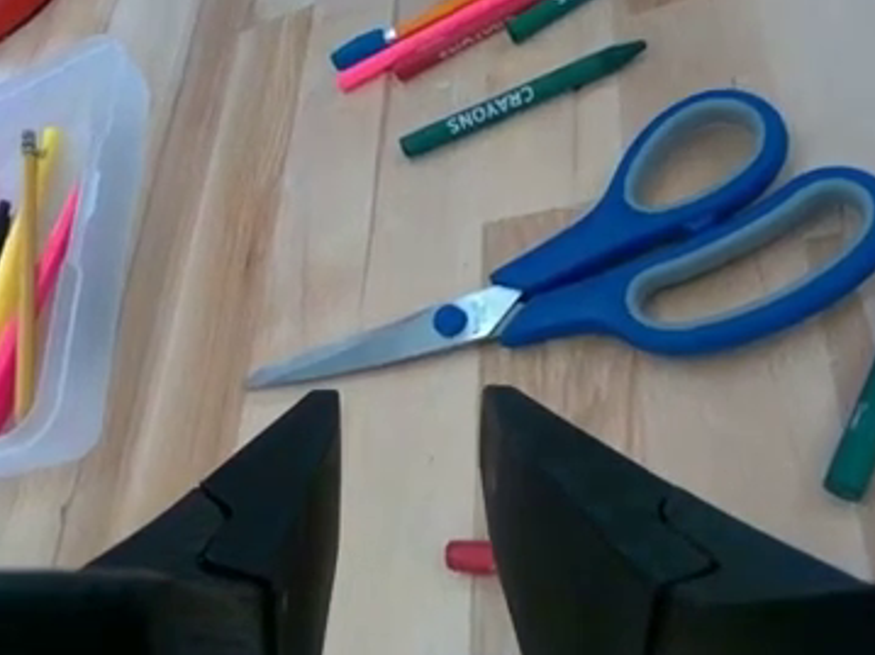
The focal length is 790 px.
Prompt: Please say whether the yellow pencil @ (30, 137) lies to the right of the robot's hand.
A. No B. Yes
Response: A. No

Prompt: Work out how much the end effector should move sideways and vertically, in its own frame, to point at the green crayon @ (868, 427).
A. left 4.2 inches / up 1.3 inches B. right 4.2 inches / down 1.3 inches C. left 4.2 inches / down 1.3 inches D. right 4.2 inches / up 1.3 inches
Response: B. right 4.2 inches / down 1.3 inches

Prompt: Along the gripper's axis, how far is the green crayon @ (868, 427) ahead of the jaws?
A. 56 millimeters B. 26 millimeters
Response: A. 56 millimeters

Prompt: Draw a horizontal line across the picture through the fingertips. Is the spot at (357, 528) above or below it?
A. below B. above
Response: A. below

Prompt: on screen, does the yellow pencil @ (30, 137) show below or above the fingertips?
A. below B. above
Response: B. above

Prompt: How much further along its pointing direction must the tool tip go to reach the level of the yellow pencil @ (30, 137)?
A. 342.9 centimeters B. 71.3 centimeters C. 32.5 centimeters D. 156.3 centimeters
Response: C. 32.5 centimeters

